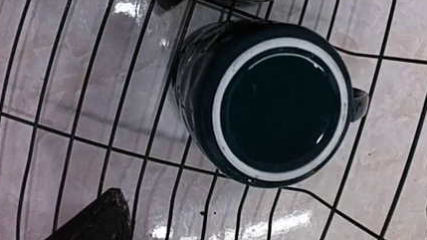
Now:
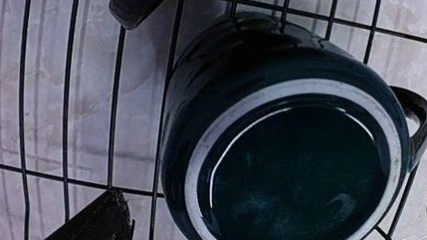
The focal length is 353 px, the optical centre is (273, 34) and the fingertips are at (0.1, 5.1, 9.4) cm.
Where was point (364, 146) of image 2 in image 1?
[325, 88]
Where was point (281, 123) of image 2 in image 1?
[277, 64]
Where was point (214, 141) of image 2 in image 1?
[238, 68]
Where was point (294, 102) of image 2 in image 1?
[286, 51]
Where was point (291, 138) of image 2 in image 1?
[282, 75]
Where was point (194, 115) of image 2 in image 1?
[225, 53]
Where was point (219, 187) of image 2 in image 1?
[234, 106]
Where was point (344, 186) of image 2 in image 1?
[311, 118]
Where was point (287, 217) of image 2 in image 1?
[274, 136]
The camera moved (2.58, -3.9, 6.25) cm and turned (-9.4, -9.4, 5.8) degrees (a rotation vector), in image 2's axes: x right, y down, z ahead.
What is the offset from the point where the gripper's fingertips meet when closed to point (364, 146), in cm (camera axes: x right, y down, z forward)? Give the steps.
Same point in image 1: (325, 88)
Lens distortion: significant, but it mostly cancels in the depth
Corrected for the turn = (325, 88) rotated by (9.4, 9.4, -5.8) degrees = (388, 22)
Shift in y = 22 - 146 = -124 px
Pixels from centre = 22 - 34 = -12 px
Depth = (focal length * move down - pixels from centre * move ahead) / shift = (353 * (-3.9) - (-12) * 6.25) / (-124) = (-1376.7 - (-75)) / (-124) = -1301.7 / (-124) = 10.5 cm
Right of the camera: about 2.9 cm
Down from the camera: about 3.5 cm
From the fingertips = (right, down, depth) - fingertips = (2.9, 3.5, 10.5) - (0.1, 5.1, 9.4) = (2.8, -1.6, 1.1) cm
Between the fingers? no
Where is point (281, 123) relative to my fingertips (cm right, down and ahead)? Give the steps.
Same point in image 1: (277, 64)
Lens distortion: small
Corrected for the turn = (277, 64) rotated by (9.4, 9.4, -5.8) degrees = (336, 2)
Shift in y = 2 - 123 = -121 px
Pixels from centre = 2 - 34 = -32 px
Depth = (focal length * move down - pixels from centre * move ahead) / shift = (353 * (-3.9) - (-32) * 6.25) / (-121) = (-1376.7 - (-200)) / (-121) = -1176.7 / (-121) = 9.7 cm
Right of the camera = (x - centre x) * depth / focal length = (281 - 273) * 9.7 / 353 = 0.2 cm
Down from the camera = (y - centre y) * depth / focal length = (123 - 34) * 9.7 / 353 = 2.4 cm
From the fingertips = (right, down, depth) - fingertips = (0.2, 2.4, 9.7) - (0.1, 5.1, 9.4) = (0.1, -2.7, 0.3) cm
Between the fingers? no
